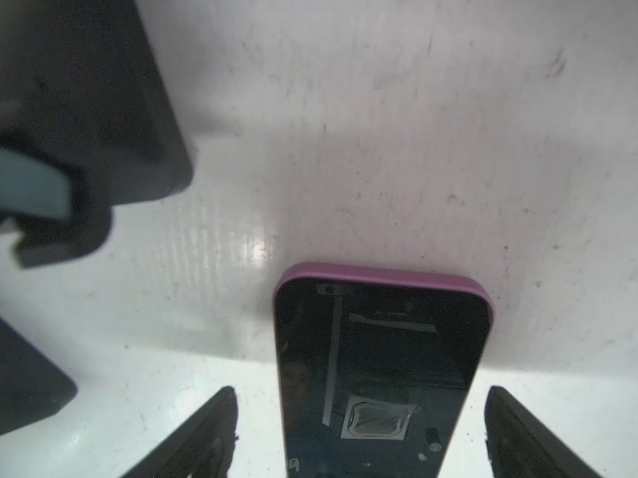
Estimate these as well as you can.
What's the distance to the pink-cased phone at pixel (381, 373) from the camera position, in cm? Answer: 9.8 cm, roughly.
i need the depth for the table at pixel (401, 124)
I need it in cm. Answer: 7.0 cm.
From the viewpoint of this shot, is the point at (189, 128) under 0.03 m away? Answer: no
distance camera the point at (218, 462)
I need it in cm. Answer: Looks like 8.5 cm.
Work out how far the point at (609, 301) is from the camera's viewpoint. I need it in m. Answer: Looks like 0.079 m.
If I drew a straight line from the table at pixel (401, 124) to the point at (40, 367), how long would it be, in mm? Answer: Roughly 160 mm in a straight line.
